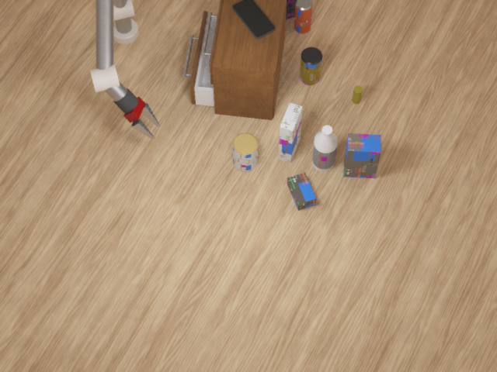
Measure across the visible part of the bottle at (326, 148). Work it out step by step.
True span ≈ 6.3 cm
Edge pixels: (314, 147), (335, 150)
Span in the image = sqrt((335 - 314)^2 + (150 - 147)^2) = 21 px
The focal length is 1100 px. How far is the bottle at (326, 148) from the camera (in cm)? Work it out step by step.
Distance from the camera = focal length * true span / span in the image = 1100 * 6.3 / 21 = 330.0 cm
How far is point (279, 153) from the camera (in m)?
3.271
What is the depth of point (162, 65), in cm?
345.7
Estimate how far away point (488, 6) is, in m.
3.559
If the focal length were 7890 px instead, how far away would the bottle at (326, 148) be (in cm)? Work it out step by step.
Distance from the camera = focal length * true span / span in the image = 7890 * 6.3 / 21 = 2367.0 cm
